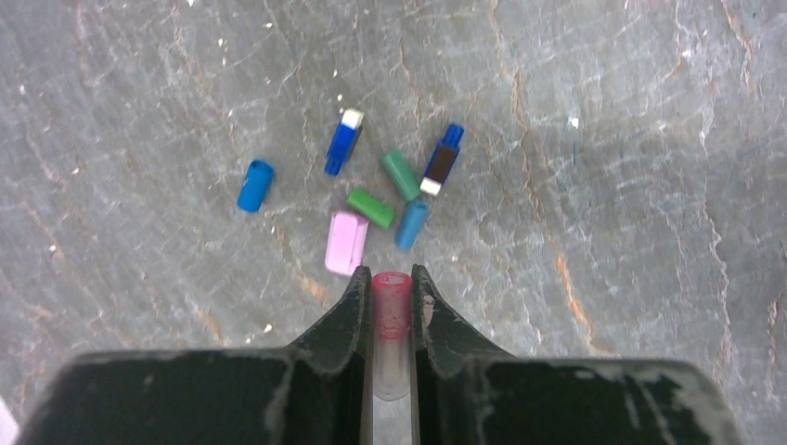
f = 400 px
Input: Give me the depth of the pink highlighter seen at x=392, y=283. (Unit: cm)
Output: 12.1 centimetres.
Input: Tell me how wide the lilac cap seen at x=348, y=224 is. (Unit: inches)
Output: I'd estimate 0.9 inches.
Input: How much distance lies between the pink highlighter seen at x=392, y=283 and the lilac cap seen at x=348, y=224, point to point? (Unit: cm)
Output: Best guess: 13.0 centimetres.
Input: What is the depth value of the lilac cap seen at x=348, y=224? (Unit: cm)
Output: That's 24.6 centimetres.
